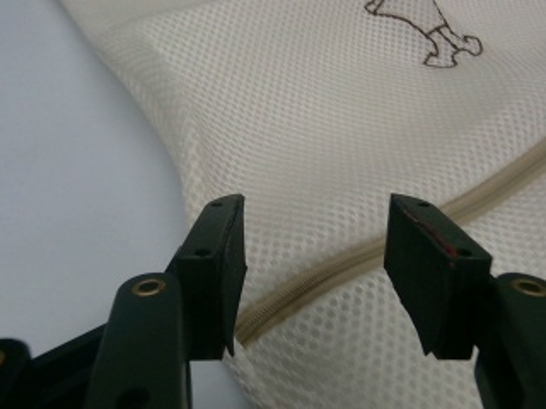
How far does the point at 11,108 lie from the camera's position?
21.2cm

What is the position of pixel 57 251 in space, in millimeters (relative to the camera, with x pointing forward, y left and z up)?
(160, 92, -20)

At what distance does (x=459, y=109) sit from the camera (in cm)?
20.1

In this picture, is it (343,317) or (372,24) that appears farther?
(372,24)

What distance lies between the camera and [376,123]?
199mm

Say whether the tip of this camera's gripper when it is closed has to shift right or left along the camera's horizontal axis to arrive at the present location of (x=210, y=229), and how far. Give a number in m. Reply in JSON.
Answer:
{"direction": "left", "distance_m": 0.027}

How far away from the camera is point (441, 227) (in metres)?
0.083

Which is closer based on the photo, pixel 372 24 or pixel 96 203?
pixel 96 203

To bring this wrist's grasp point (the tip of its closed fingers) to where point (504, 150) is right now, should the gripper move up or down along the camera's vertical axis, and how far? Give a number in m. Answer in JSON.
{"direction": "up", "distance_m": 0.034}

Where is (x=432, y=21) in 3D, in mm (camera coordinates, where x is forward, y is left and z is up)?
(237, -104, 119)

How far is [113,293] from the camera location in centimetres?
14.8

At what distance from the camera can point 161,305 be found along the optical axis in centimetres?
6.4

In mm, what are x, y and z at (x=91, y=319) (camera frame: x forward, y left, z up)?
(142, 69, -44)

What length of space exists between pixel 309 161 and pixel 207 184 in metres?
0.052

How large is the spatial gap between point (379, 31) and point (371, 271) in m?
0.170

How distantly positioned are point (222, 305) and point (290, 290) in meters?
0.060

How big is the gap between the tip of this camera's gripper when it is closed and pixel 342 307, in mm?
32

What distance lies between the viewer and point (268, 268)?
141 millimetres

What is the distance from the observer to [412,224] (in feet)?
0.286

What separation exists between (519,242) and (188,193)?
145 mm

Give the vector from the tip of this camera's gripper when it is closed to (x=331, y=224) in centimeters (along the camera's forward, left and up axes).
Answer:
(4.1, -1.2, -0.1)

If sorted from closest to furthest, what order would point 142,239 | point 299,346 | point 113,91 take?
point 299,346
point 142,239
point 113,91

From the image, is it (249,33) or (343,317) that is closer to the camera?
(343,317)

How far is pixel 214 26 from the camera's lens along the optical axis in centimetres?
21.7

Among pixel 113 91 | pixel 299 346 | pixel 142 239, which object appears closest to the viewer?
pixel 299 346

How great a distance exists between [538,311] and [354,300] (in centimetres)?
7.0

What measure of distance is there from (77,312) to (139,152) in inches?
3.26
